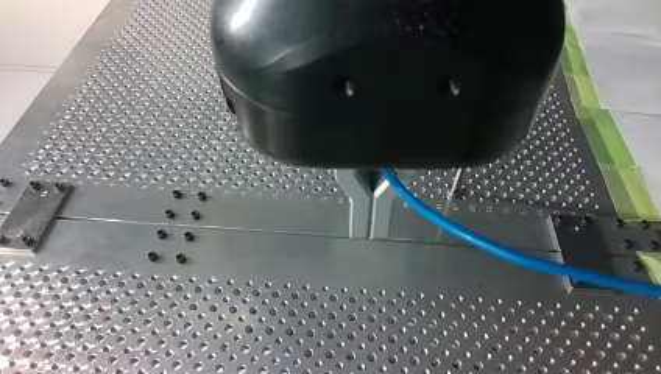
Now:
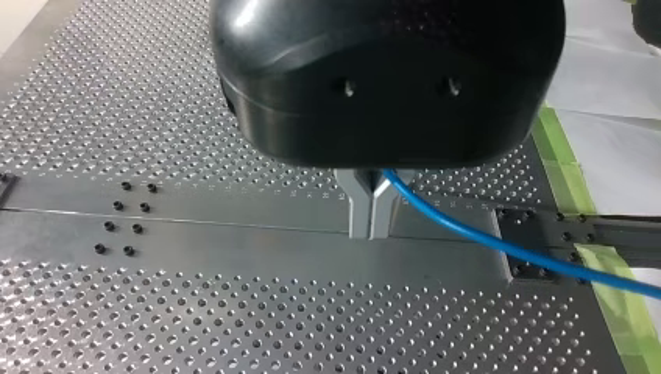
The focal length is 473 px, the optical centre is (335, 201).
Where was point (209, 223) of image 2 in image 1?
[258, 231]
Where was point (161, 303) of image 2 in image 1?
[213, 310]
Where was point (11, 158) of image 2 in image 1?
[67, 168]
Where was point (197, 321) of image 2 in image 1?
[248, 329]
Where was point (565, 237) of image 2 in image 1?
[626, 245]
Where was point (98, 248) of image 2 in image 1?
[152, 256]
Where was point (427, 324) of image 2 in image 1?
[483, 336]
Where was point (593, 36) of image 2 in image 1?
[646, 34]
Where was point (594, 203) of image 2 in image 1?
[656, 208]
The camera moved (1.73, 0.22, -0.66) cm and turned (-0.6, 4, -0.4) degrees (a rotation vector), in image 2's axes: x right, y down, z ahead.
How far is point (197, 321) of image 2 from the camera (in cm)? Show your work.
Same point in image 1: (248, 329)
Lens distortion: small
Without the rotation = (248, 329) rotated by (0.6, -4, 0.4) degrees = (213, 325)
Shift in x = 213 − 197 = 16 px
Pixels from centre = 213 − 335 = -122 px
Depth = (focal length × move right − pixels from centre × move ahead) / shift = (473 × 1.73 − (-122) × (-0.66)) / 16 = (818.29 − 80.52) / 16 = 737.77 / 16 = 46.1 cm
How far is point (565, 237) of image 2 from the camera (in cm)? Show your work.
Same point in image 1: (626, 245)
Lens distortion: small
Without the rotation = (626, 245) rotated by (0.6, -4, 0.4) degrees = (582, 240)
Shift in x = 582 − 565 = 17 px
Pixels from centre = 582 − 335 = 247 px
Depth = (focal length × move right − pixels from centre × move ahead) / shift = (473 × 1.73 − 247 × (-0.66)) / 17 = (818.29 − (-163.02)) / 17 = 981.31 / 17 = 57.7 cm
